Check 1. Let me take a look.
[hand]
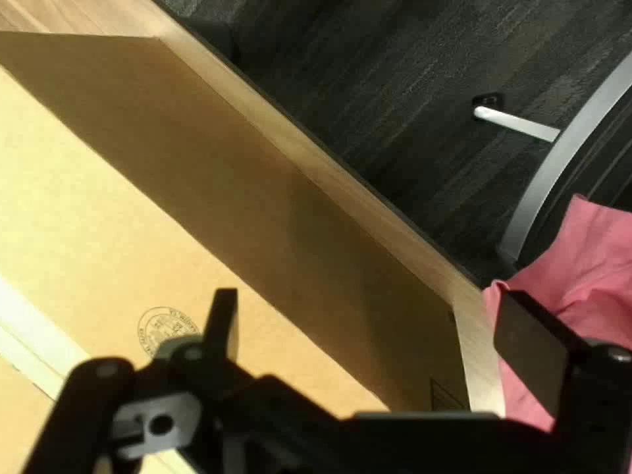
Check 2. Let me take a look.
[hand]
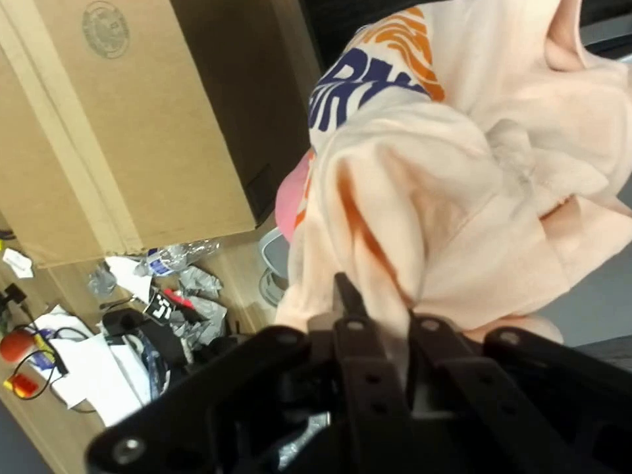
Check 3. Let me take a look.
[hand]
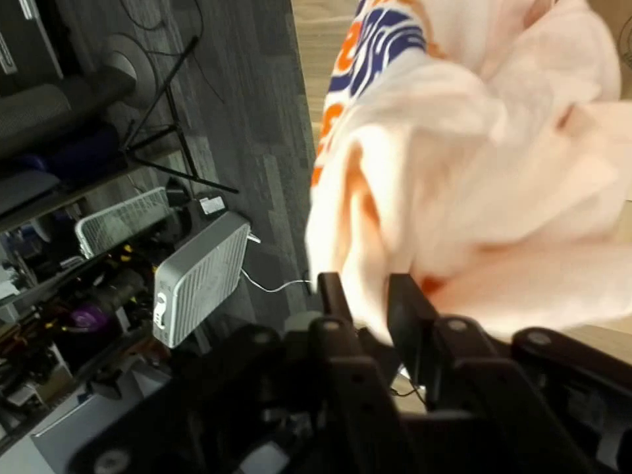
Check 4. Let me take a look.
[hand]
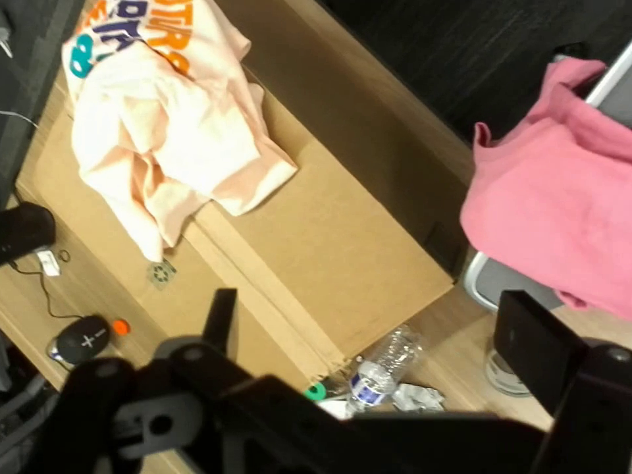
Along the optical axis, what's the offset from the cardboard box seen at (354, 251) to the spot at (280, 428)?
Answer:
-41.0 centimeters
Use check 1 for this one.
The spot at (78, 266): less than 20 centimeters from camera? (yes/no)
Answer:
no
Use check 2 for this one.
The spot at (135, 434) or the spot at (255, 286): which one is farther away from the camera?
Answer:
the spot at (255, 286)
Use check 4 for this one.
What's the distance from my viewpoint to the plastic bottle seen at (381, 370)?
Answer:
80.0 centimeters
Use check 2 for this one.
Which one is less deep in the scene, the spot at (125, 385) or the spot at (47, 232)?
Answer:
the spot at (47, 232)
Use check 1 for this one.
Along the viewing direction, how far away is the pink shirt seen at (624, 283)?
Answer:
25.8 centimeters
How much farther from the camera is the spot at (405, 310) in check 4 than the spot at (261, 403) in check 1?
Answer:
40.4 centimeters
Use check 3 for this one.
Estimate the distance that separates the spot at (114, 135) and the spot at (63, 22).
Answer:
54.5 centimeters
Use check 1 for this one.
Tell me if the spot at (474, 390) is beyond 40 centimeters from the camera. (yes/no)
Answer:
yes
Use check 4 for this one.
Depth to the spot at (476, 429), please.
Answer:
9.5 centimeters
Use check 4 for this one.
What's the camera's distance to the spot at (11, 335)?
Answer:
132.0 centimeters
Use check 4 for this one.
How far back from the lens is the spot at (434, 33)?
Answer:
131.6 centimeters
